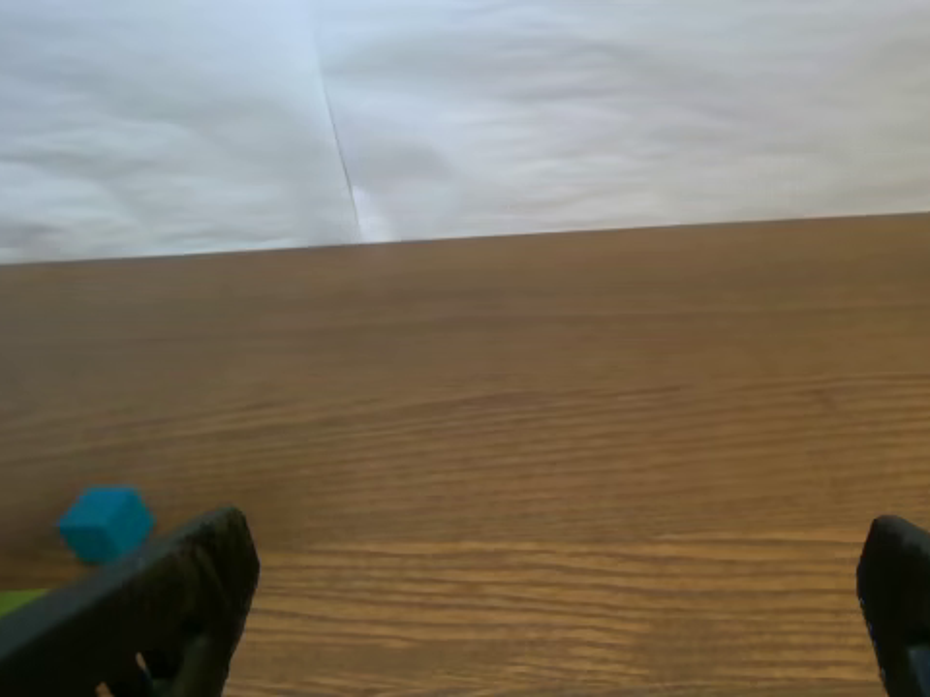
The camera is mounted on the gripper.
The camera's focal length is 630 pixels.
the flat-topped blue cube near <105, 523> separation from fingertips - 0.31 metres
